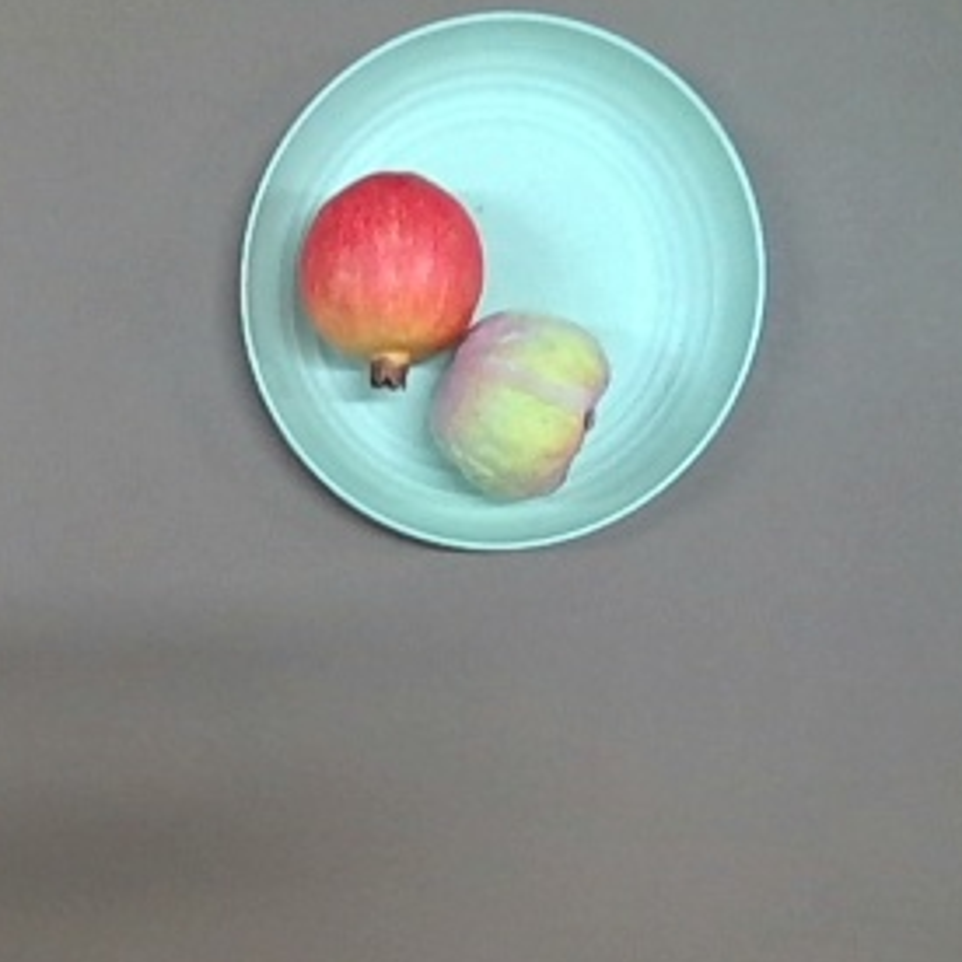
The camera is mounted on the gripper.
Would a photo of the plate near (603,180) taken from the same distance as one of the red fruit near (393,250) show it smaller?

No

If a camera held a short fixed distance away must tile images to capture a whole object, which of the red fruit near (393,250) or the plate near (603,180) would need more tiles?

The plate

With scissors working up from the picture's bottom, which of the yellow-green fruit near (515,404) or the red fruit near (393,250) do they reach first?

The yellow-green fruit

